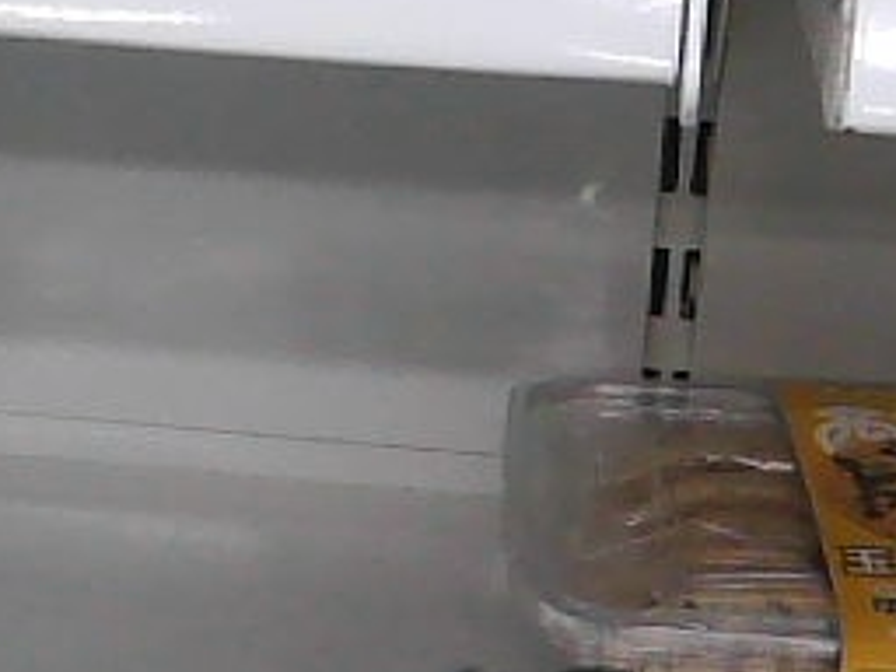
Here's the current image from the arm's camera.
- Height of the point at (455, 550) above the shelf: 0.0 inches
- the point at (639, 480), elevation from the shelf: 3.4 inches
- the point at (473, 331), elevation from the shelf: 2.7 inches
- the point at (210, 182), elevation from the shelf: 4.8 inches
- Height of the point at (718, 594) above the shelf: 3.4 inches
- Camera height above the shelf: 12.9 inches
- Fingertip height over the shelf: 9.9 inches
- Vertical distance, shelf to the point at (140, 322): 2.4 inches
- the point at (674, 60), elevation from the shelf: 10.6 inches
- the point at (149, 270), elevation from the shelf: 3.3 inches
